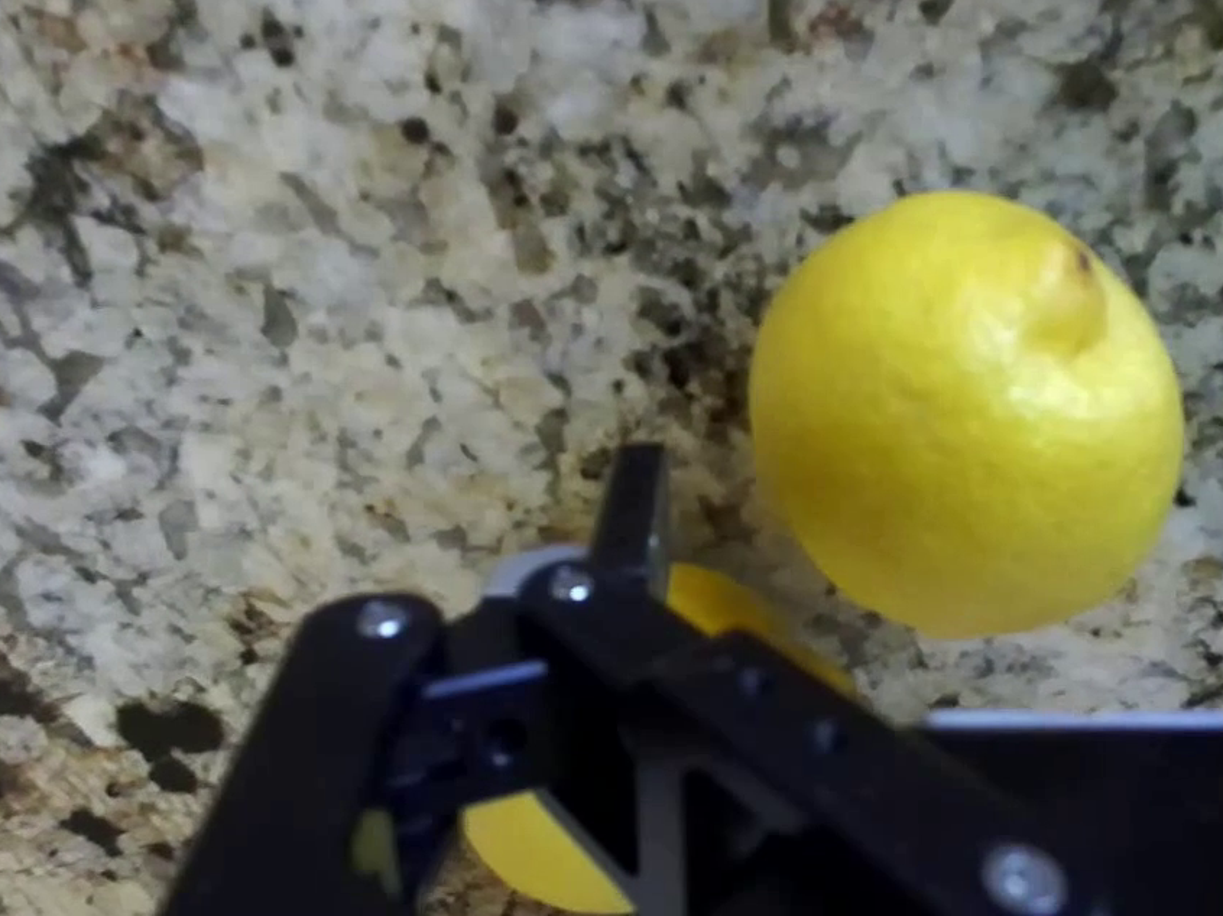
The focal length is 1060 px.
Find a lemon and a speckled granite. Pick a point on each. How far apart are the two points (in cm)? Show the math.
Lemon: pixel (964, 386), depth ≈ 13.0 cm
Speckled granite: pixel (347, 166), depth ≈ 17.3 cm
Gap in the image plane ≈ 9.9 cm
Depth gap = 17.3 - 13.0 = 4.3 cm
Straight-line distance = √(gap in the image plane² + depth gap²) = √(9.9² + 4.3²) = 10.8 cm
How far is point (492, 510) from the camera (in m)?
0.20
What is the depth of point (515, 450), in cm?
19.7
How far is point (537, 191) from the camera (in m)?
0.17
